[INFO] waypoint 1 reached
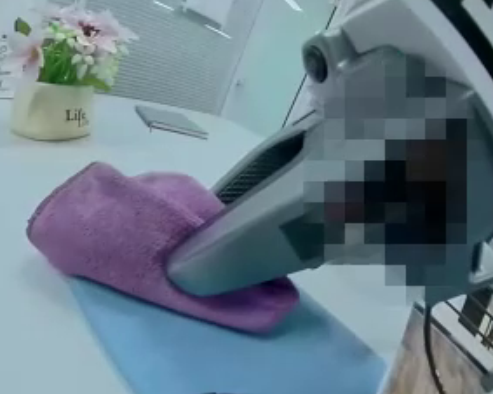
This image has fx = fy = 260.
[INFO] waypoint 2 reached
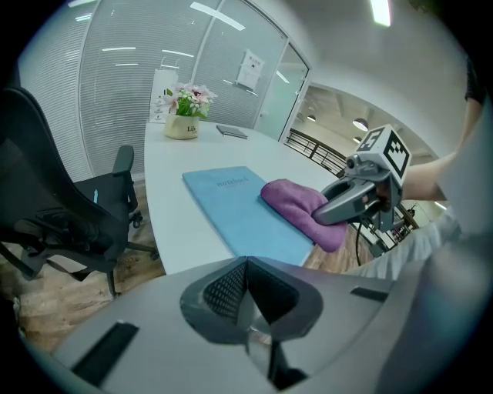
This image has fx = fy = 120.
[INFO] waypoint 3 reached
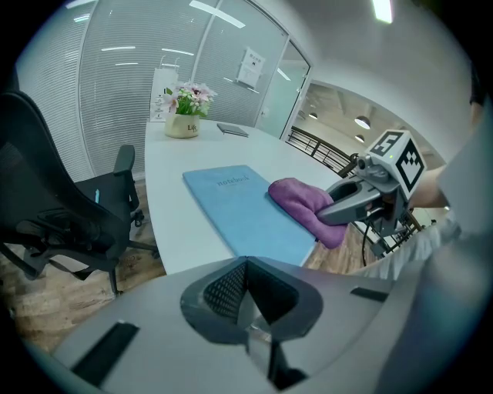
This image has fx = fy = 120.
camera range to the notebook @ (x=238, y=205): 0.165 meters.
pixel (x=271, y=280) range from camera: 0.070 meters.
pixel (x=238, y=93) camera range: 1.211 meters.
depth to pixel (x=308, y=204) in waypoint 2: 0.163 meters.
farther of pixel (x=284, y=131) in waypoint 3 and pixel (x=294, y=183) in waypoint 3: Pixel (x=284, y=131) in waypoint 3.
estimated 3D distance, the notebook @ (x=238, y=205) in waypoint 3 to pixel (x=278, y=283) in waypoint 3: 0.115 meters.
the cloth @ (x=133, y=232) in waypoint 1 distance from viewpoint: 0.125 meters.
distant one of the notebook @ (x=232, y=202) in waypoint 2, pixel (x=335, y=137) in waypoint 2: Pixel (x=335, y=137) in waypoint 2.
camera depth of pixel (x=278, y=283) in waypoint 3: 0.064 meters.
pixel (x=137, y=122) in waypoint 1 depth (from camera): 0.577 meters.
